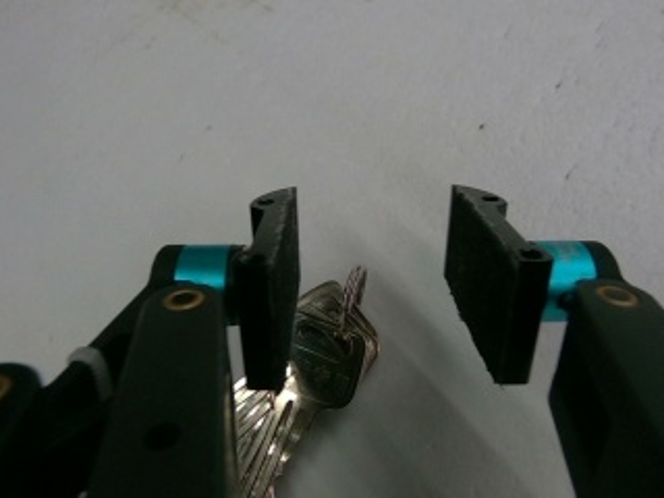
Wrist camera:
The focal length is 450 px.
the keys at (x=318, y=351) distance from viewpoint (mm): 115
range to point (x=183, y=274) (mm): 83
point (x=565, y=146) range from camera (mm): 127
